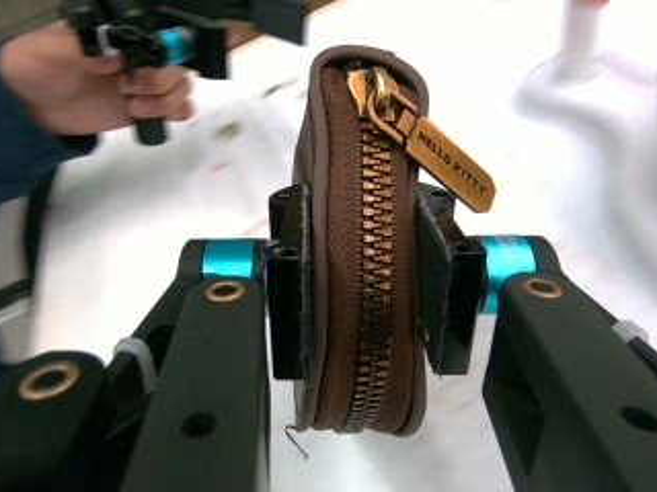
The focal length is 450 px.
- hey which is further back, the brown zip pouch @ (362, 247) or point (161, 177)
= point (161, 177)
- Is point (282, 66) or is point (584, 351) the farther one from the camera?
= point (282, 66)
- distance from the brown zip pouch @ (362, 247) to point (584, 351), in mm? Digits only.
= 47
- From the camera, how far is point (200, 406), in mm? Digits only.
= 52
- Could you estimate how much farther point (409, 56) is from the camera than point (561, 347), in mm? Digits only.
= 320
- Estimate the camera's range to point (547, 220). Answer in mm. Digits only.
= 215
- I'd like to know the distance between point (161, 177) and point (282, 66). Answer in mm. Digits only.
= 180
